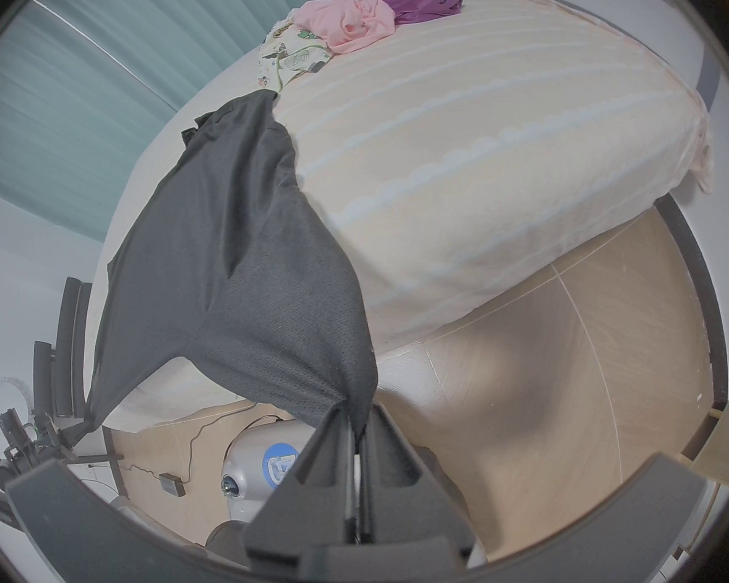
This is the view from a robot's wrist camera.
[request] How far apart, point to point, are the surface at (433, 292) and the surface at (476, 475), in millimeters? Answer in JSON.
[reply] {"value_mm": 520}
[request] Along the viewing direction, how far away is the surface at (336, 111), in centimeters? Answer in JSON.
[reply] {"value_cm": 20.9}
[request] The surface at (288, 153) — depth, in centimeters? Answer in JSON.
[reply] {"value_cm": 19.8}
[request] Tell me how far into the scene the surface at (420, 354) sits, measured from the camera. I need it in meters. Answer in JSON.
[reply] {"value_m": 0.523}
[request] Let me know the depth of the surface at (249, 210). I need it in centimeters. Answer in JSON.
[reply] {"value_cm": 18.7}
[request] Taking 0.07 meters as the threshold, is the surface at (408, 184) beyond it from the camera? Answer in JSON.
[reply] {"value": true}
